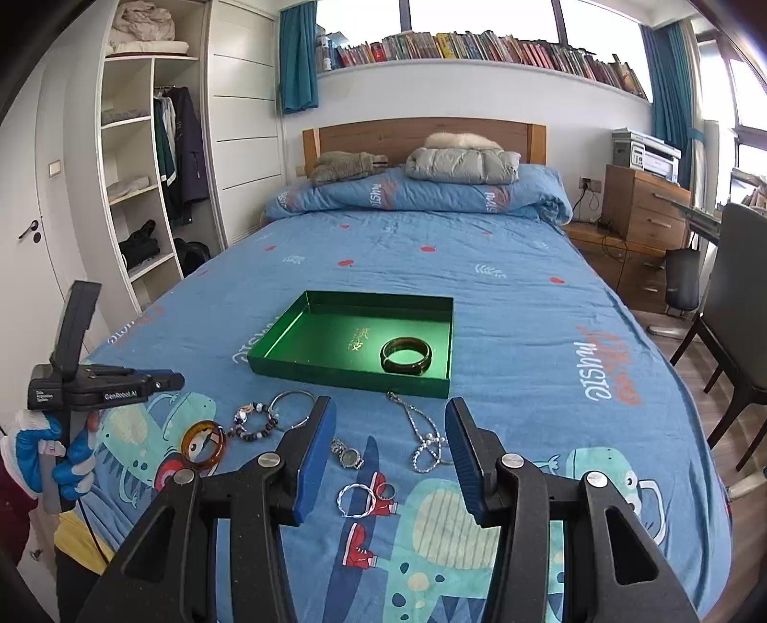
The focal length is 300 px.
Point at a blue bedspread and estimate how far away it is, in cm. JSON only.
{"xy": [555, 366], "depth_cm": 40.6}
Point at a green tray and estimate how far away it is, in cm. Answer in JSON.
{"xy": [329, 338], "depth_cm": 49.4}
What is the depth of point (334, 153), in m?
1.417
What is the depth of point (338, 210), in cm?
145.0
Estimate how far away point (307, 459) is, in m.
0.075
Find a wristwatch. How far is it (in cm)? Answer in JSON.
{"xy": [350, 457], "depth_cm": 30.2}
